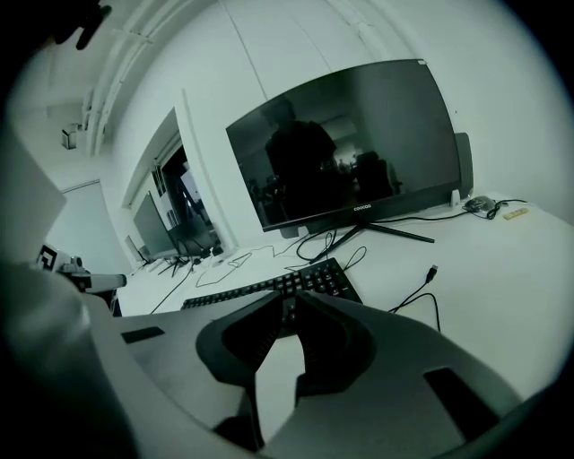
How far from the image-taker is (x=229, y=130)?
0.356 meters

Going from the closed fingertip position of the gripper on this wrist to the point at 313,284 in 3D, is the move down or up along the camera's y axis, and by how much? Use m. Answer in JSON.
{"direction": "down", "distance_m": 0.062}

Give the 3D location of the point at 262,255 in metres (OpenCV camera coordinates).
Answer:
(-0.107, 0.120, 0.537)

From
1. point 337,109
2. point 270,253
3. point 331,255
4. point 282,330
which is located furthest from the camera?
point 270,253

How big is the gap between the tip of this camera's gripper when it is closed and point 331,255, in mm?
293

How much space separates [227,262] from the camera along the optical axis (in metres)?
0.586

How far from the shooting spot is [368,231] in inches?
15.90

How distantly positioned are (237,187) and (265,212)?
0.340 m

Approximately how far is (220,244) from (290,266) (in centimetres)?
60.6

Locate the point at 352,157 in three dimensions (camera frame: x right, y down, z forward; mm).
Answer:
(153, -165, 293)

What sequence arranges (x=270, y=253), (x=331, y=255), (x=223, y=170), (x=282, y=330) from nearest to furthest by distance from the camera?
(x=282, y=330) → (x=331, y=255) → (x=270, y=253) → (x=223, y=170)

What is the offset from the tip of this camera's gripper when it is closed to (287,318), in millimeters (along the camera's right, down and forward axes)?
(5, 104, 97)

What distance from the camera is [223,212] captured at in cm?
74.3

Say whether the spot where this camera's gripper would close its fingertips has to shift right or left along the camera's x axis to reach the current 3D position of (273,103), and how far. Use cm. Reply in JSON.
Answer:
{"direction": "left", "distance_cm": 3.3}

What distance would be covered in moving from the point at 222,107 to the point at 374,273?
0.927 m

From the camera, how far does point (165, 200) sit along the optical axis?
45.56 inches

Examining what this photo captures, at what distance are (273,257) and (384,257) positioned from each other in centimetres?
35.0

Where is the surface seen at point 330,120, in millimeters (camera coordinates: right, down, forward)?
(100, -253, 274)

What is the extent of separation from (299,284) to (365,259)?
0.174m

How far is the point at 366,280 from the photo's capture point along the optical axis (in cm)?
24.6

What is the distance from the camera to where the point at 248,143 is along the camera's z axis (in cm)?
35.6

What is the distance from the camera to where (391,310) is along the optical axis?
0.544 ft

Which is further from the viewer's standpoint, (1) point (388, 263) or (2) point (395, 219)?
(2) point (395, 219)

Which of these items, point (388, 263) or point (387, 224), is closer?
point (388, 263)

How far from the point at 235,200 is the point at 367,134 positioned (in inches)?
25.24

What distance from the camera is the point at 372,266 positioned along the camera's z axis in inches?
10.71

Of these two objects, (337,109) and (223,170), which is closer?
(337,109)
